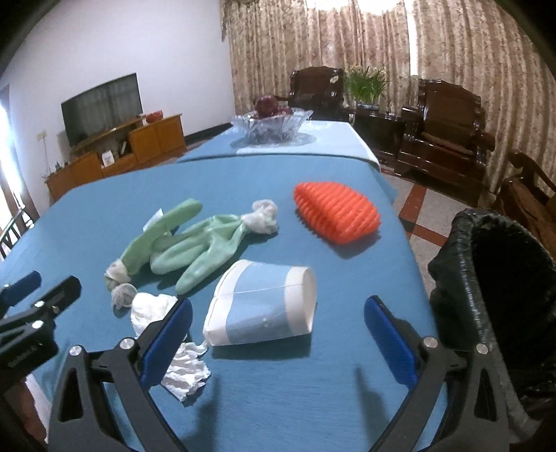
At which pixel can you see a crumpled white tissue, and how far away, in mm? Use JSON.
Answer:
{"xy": [180, 358], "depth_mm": 118}

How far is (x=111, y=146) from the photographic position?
6.731 feet

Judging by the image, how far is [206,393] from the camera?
119 millimetres

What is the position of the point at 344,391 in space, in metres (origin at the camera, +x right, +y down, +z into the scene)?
(0.046, 0.107, 0.115)

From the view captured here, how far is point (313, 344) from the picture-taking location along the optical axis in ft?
0.486

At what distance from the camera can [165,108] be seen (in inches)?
97.73

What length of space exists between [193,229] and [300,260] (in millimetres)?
125

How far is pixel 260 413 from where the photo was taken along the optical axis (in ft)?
0.354

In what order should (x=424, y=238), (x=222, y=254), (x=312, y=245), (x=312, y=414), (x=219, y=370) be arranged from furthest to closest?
(x=424, y=238)
(x=312, y=245)
(x=222, y=254)
(x=219, y=370)
(x=312, y=414)

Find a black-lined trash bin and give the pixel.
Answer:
[497,289]

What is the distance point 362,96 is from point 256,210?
2006 millimetres

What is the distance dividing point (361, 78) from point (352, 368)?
85.49 inches

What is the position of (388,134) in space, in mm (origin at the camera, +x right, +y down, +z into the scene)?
(1040, -969, 1651)

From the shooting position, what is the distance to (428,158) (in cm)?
131.2

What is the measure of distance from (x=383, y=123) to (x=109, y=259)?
7.115 ft

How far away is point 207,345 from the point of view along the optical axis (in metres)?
0.151

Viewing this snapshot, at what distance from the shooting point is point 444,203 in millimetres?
1217

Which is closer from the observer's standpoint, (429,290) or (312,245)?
(312,245)

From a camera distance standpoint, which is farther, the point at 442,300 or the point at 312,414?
the point at 442,300

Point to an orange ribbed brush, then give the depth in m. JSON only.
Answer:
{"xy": [337, 211], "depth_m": 0.219}

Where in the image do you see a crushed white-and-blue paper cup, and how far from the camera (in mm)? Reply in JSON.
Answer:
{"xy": [264, 306], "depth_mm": 135}
